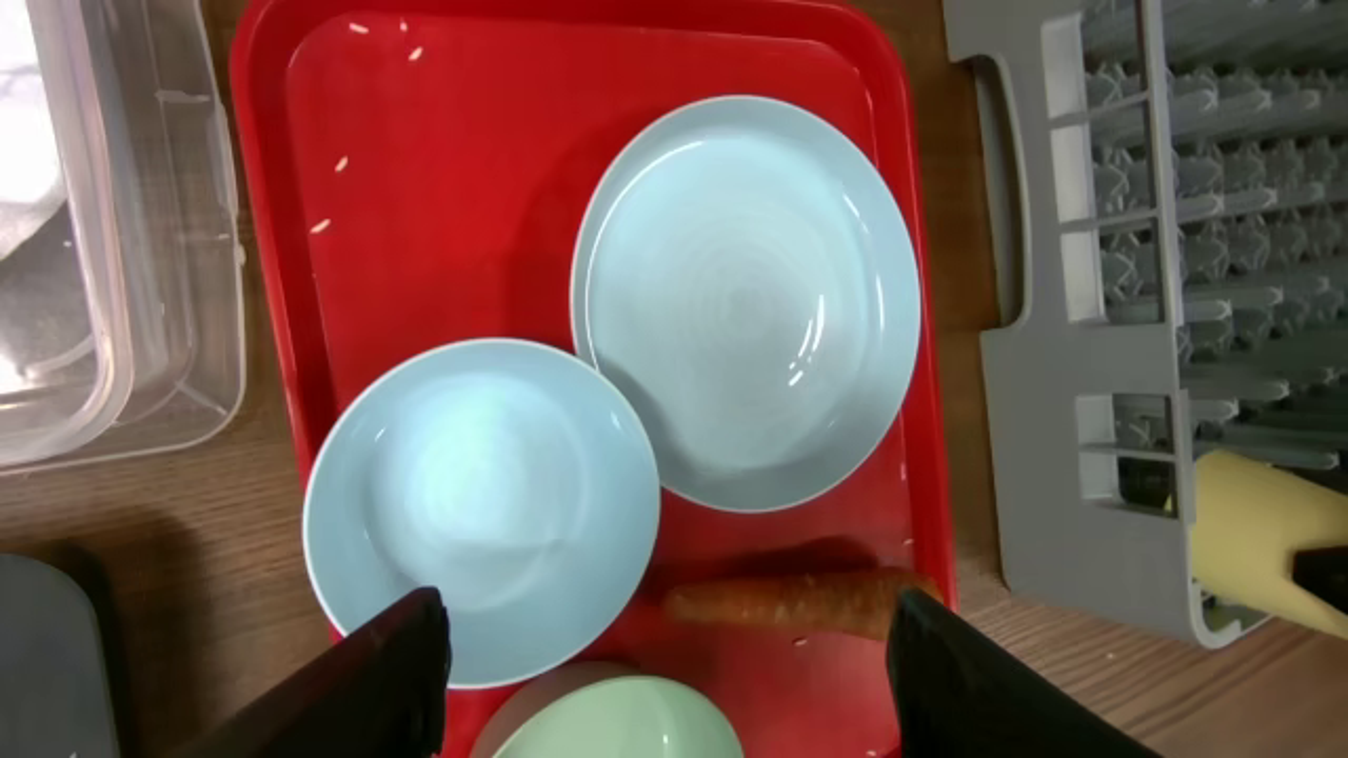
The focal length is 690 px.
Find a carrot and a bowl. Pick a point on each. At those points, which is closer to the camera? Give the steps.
Carrot: at (845, 603), depth ≈ 32.2 cm
Bowl: at (485, 495), depth ≈ 27.4 cm
Depths: 27.4 < 32.2
Answer: bowl
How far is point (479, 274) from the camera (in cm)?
27.2
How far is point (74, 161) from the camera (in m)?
0.14
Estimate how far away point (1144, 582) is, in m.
0.34
